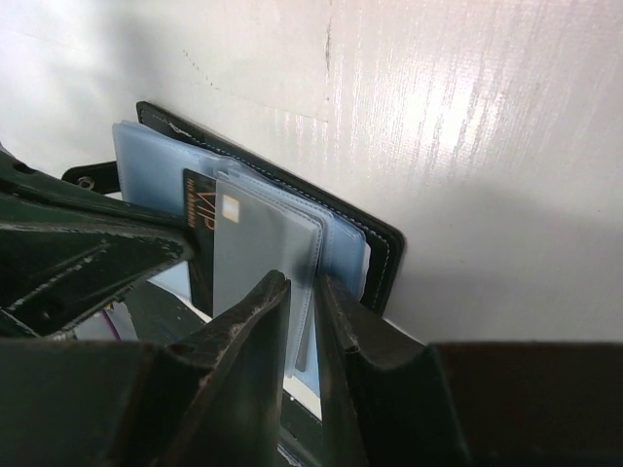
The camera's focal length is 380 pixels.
Estimate the depth separation of the spot at pixel (57, 135) relative to the spot at pixel (245, 349).
25.9 centimeters.
Between the spot at pixel (164, 126) and the spot at pixel (195, 305), what's the distance?
9.7 centimeters.
What's the z-distance of the spot at pixel (183, 260) from the camera?
18.8 centimeters.
Guess how far the spot at pixel (536, 303) is from the lens.
10.2 centimeters.
Determine whether the spot at pixel (164, 126) is located at a distance greater than 25 centimeters from the camera. True or false?
False.
What depth does the camera see the spot at pixel (195, 305) at?
21.4 centimeters.
